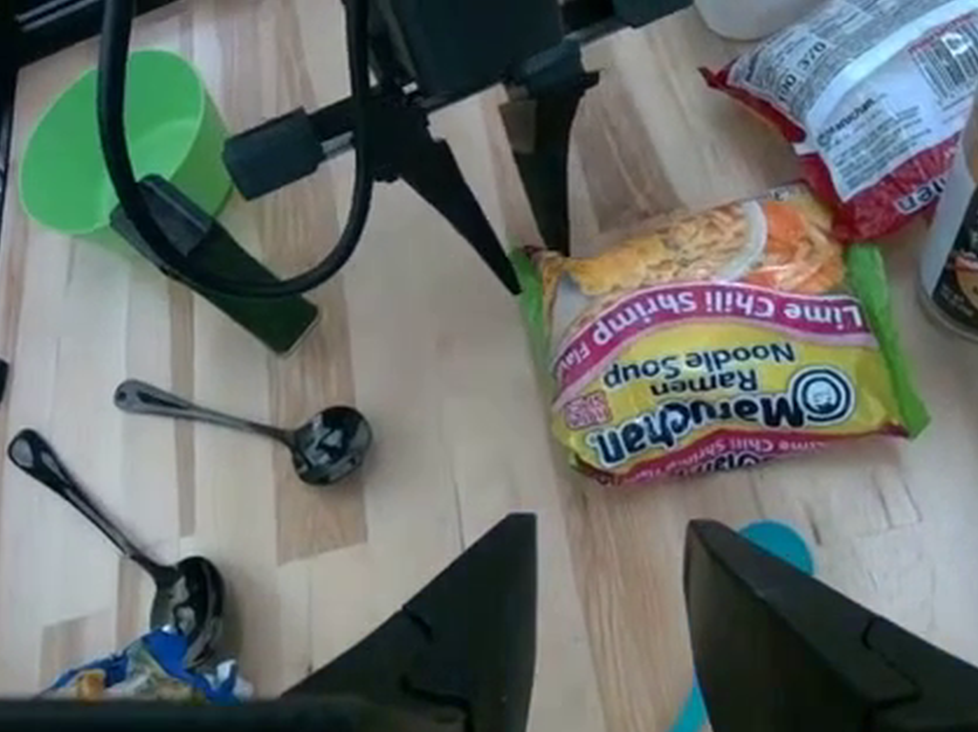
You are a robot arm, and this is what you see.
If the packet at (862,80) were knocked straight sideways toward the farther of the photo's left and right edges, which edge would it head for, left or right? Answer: left
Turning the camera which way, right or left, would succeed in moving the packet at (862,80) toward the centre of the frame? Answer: right
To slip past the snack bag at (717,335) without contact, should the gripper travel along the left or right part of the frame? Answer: left
